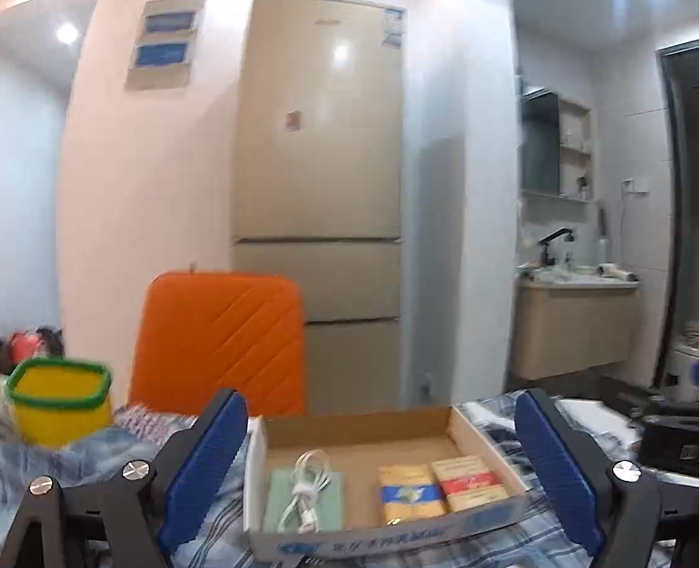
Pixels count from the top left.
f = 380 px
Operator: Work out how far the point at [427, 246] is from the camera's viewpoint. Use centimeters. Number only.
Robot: 158.9
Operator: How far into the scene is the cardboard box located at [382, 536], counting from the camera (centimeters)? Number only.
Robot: 24.8
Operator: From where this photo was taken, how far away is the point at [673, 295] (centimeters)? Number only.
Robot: 144.8
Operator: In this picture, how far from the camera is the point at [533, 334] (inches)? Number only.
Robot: 55.1
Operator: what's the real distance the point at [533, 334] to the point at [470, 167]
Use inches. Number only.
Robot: 28.0
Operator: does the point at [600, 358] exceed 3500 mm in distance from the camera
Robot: no
